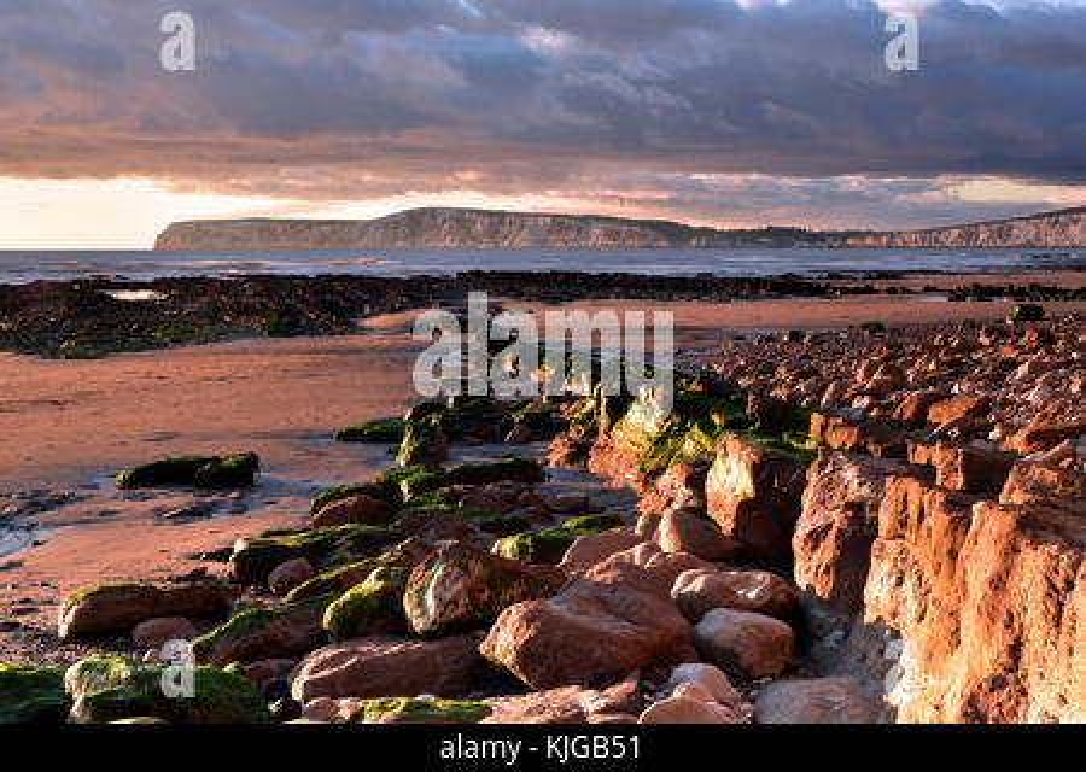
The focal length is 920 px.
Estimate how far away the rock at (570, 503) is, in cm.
798.8
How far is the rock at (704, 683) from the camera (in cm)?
372.1
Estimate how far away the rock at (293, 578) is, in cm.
624.2
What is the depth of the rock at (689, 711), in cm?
318.9
